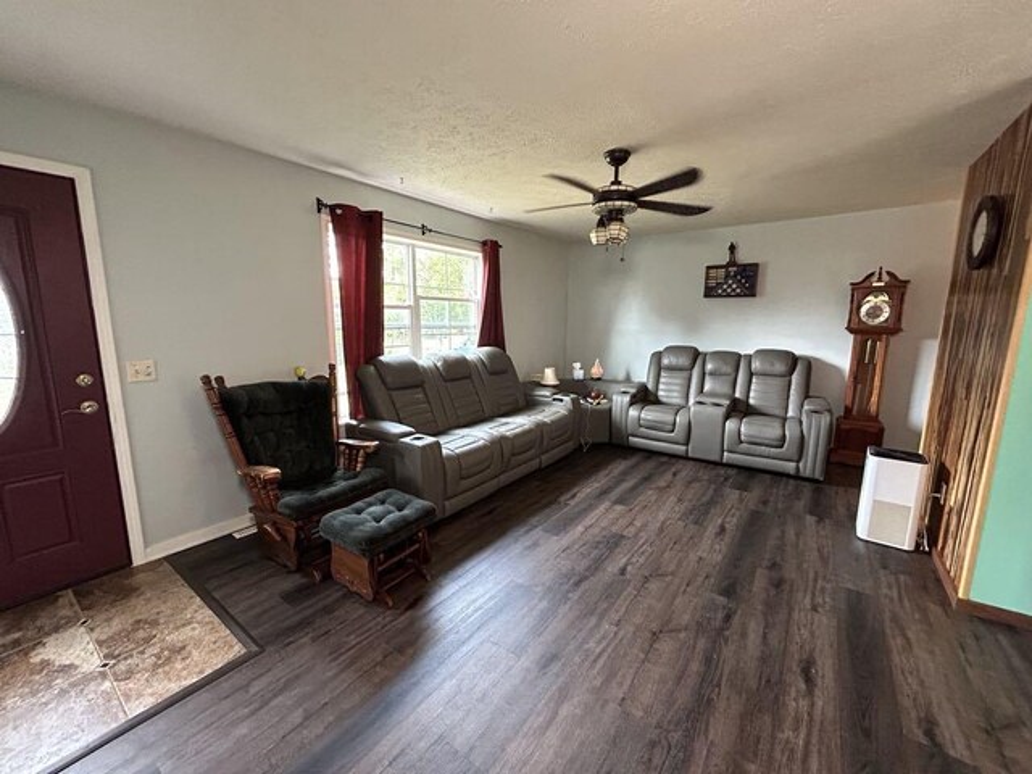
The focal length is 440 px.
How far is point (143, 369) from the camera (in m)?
2.371
